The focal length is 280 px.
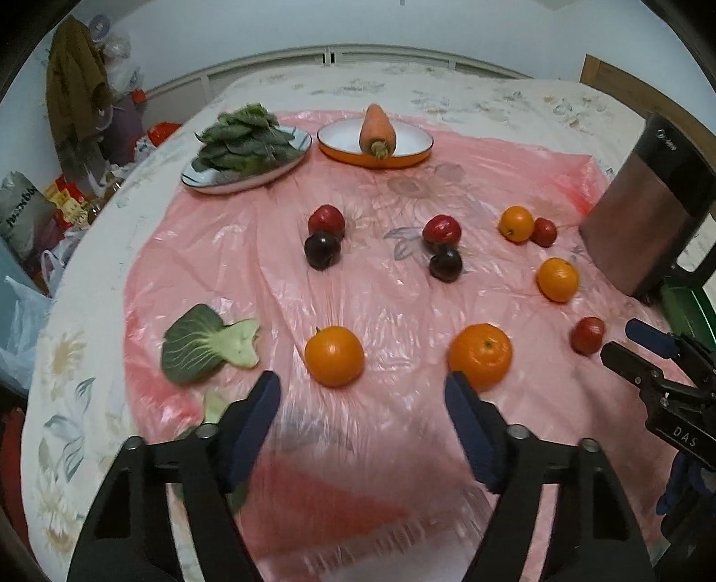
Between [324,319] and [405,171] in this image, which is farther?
[405,171]

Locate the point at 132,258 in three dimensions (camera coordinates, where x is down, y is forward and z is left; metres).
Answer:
(-0.041, 0.236, 0.256)

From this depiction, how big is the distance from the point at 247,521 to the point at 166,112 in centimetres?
217.2

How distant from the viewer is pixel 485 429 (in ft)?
0.237

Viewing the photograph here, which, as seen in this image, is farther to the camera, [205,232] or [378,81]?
[378,81]

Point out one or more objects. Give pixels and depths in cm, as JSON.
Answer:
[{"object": "pink plastic sheet", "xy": [381, 291], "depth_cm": 21.0}, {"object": "orange-rimmed dish", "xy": [417, 149], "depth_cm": 34.7}, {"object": "loose green leaf", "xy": [206, 343], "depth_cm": 16.6}, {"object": "carrot", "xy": [378, 129], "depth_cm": 30.9}]

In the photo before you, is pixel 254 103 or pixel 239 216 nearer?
pixel 239 216

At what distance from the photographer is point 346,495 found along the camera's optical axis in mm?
128

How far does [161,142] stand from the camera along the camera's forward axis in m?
1.153

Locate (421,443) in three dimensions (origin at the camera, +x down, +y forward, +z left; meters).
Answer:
(0.092, 0.147, -0.038)

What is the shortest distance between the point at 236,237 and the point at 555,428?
0.305 m

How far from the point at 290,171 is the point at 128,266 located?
22.5 cm

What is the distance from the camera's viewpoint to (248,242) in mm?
231

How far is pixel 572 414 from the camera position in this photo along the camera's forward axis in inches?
5.69

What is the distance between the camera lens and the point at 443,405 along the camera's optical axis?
160 millimetres

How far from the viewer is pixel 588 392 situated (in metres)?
0.153

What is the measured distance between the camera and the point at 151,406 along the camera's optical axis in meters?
0.137

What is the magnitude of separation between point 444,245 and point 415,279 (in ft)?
0.131
